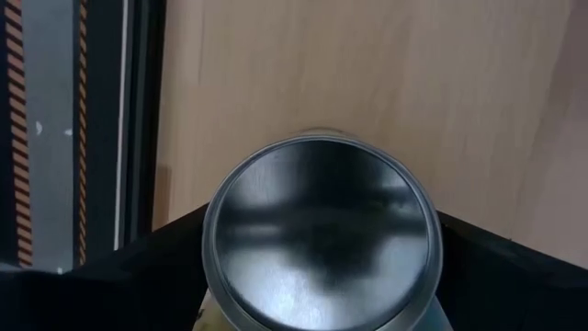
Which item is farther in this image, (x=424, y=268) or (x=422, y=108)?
(x=422, y=108)

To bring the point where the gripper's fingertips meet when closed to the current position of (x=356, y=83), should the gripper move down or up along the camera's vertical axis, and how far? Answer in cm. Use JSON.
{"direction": "up", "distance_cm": 6.7}

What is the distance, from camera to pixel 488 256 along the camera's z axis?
7.2 centimetres

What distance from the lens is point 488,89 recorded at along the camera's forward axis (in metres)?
0.15

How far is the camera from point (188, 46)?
0.746 ft

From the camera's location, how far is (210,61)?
0.19 m

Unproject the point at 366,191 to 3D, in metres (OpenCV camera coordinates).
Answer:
(0.020, 0.007, 0.083)

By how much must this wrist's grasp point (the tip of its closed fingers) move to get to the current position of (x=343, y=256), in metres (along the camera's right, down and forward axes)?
(0.003, 0.006, -0.025)

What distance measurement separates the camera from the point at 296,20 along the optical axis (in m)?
0.17

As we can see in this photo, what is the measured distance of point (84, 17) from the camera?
0.23 metres

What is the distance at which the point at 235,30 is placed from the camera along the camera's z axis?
0.18m

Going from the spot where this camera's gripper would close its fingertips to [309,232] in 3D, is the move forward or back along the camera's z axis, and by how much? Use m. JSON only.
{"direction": "back", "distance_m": 0.024}

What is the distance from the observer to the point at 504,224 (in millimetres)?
163

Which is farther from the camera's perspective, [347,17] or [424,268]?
[347,17]

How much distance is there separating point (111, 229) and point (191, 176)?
0.287ft

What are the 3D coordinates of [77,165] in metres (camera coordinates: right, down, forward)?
(-0.187, -0.003, 0.251)

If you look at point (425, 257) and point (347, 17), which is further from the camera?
point (347, 17)

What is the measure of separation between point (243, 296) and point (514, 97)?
161 mm

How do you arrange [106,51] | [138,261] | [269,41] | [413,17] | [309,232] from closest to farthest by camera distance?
[138,261] < [309,232] < [413,17] < [269,41] < [106,51]

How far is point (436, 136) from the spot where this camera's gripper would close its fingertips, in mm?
92

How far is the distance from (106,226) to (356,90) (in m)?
0.24

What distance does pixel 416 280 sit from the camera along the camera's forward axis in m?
0.08

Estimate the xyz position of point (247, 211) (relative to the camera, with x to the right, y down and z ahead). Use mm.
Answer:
(-14, 12, 85)

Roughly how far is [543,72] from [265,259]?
16.4cm

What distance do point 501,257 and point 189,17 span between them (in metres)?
0.24

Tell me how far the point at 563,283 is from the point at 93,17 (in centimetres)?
29.9

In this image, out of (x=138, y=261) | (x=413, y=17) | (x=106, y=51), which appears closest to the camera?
(x=138, y=261)
